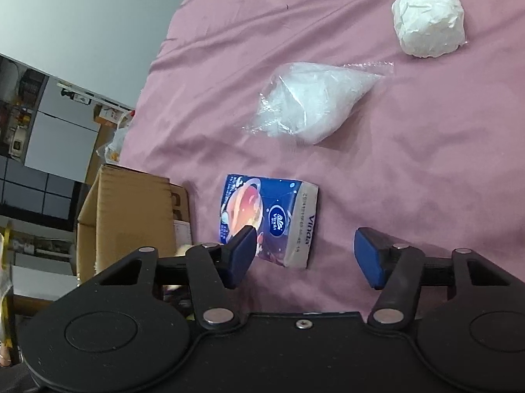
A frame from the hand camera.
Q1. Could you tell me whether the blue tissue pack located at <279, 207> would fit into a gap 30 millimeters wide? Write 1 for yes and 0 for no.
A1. 0

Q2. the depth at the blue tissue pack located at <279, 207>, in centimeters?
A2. 16.5

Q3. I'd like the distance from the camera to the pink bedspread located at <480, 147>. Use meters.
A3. 0.125

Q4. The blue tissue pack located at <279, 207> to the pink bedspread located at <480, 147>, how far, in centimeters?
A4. 11.4

